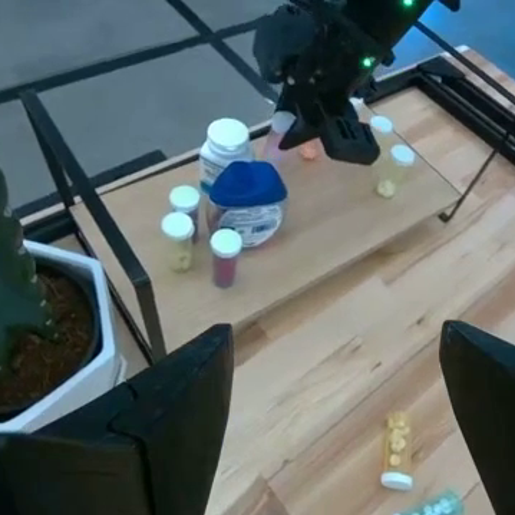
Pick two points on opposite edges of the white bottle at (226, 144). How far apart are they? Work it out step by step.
Actual size ≈ 6.1 cm
Edges: (199, 166), (247, 129)
Apparent size = √((247 - 199)² + (166 - 129)²) = 61 px
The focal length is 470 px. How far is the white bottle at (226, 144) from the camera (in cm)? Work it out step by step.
Depth = focal length · actual size / apparent size = 470 · 6.1 / 61 = 47.0 cm
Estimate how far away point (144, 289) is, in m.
0.29
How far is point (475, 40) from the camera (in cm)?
254.6
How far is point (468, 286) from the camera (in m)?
0.55
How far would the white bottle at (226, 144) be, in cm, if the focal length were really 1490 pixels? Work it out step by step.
Depth = focal length · actual size / apparent size = 1490 · 6.1 / 61 = 149.0 cm
